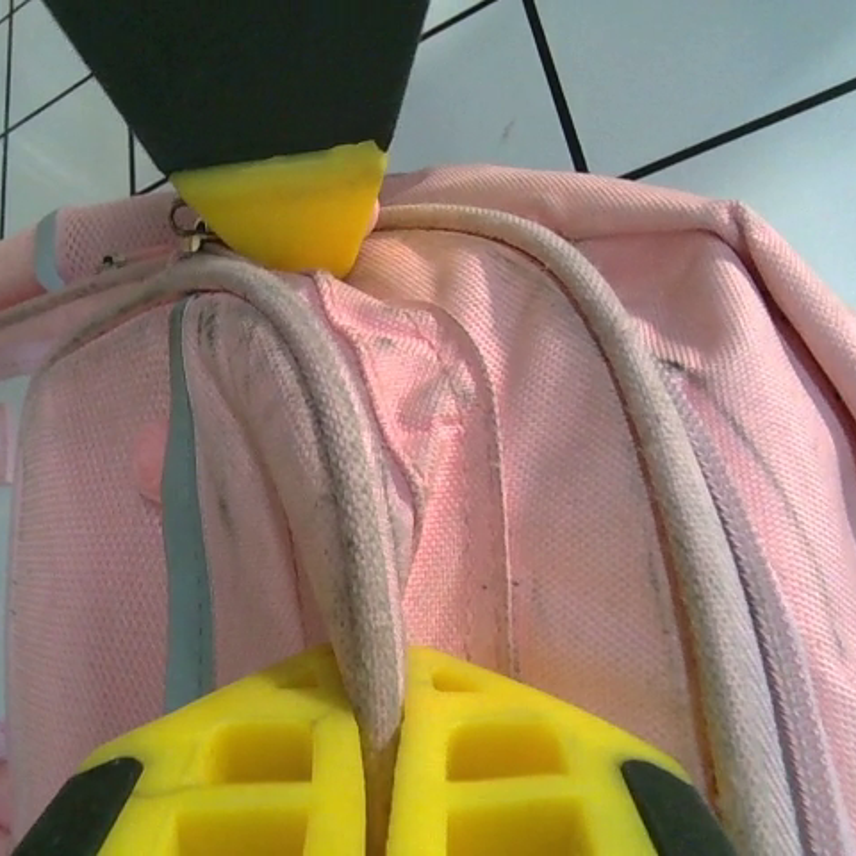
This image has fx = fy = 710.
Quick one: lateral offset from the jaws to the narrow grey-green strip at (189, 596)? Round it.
Left: 3 centimeters.
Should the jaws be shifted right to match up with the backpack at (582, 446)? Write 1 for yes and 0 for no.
1
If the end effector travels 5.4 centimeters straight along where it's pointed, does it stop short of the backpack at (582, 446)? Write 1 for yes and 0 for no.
0
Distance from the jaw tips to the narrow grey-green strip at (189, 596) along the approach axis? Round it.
2 centimeters.
